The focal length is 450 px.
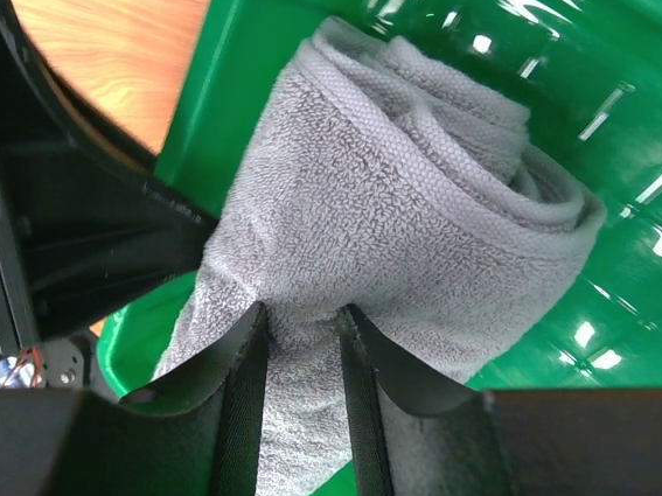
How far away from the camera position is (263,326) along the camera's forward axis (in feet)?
0.417

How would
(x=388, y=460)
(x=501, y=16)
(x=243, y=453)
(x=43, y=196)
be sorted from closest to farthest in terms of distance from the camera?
(x=388, y=460), (x=243, y=453), (x=43, y=196), (x=501, y=16)

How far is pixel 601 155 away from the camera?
5.87 inches

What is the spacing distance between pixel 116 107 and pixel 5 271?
173 millimetres

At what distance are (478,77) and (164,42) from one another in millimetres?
154

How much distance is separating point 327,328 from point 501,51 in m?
0.109

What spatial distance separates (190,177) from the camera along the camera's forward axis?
0.548ft

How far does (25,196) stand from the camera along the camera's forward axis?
11.4 cm

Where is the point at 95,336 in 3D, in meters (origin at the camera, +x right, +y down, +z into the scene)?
(-0.185, 0.070, 0.344)

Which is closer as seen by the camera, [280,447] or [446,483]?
[446,483]

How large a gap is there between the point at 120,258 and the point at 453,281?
0.106m

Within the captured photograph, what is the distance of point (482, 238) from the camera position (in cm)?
12.4

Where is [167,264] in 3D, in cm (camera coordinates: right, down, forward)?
(-6.0, 0.6, 16.2)

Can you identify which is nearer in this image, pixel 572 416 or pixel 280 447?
pixel 572 416

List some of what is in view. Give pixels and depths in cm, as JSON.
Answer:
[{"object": "tray", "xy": [618, 304], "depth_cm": 16.3}, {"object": "grey towel", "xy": [406, 211], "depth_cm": 12.2}]

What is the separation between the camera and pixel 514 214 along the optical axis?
4.82 inches

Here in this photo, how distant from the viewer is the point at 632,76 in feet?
0.456

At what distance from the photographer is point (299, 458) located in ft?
0.518
